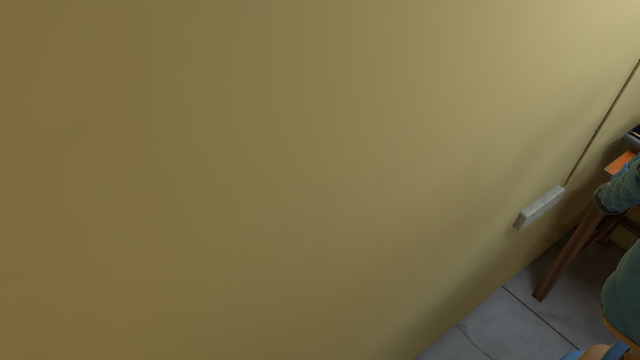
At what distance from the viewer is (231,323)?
3.097 feet

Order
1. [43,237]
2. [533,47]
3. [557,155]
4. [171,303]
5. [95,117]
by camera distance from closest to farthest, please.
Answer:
1. [95,117]
2. [43,237]
3. [171,303]
4. [533,47]
5. [557,155]

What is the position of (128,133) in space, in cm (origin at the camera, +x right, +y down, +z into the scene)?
(-19.0, -4.6, 55.0)

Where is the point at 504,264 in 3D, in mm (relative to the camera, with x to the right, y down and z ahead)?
(746, 341, 2244)

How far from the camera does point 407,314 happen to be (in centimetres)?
169.1

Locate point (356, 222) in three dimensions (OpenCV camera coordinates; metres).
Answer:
(0.068, 0.080, 1.039)

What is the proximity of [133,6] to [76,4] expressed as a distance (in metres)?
0.048

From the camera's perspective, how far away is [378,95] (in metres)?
0.822

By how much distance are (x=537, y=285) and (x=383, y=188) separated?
1.819m

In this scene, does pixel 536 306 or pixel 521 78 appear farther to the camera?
pixel 536 306

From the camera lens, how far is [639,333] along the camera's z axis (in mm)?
1231

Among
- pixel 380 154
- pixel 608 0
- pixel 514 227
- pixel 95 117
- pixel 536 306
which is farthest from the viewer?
pixel 536 306

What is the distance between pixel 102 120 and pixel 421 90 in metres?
0.538

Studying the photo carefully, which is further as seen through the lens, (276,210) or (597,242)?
(597,242)

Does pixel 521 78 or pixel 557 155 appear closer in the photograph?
pixel 521 78

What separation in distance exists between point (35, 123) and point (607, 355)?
1.516 metres

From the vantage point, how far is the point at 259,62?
61.3 centimetres

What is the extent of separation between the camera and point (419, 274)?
1521 millimetres

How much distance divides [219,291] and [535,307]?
6.508 ft

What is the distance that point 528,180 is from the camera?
5.584 feet

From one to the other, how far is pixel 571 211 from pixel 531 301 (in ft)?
1.507

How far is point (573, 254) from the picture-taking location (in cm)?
225.7

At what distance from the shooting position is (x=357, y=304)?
132.4 centimetres
